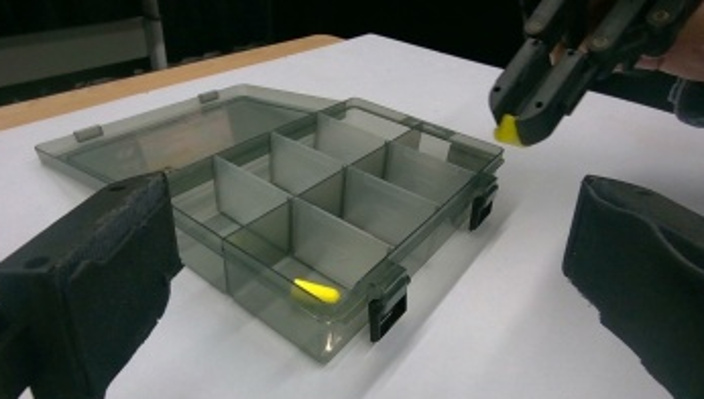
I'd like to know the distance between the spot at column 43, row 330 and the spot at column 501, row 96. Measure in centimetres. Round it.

about 19 centimetres

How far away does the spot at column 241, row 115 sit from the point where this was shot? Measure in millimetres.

about 413 millimetres

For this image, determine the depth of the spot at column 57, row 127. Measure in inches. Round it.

about 14 inches

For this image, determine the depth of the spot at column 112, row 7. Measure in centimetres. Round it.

about 157 centimetres

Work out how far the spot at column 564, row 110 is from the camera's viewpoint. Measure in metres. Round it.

about 0.20 metres

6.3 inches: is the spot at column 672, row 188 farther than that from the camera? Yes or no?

yes

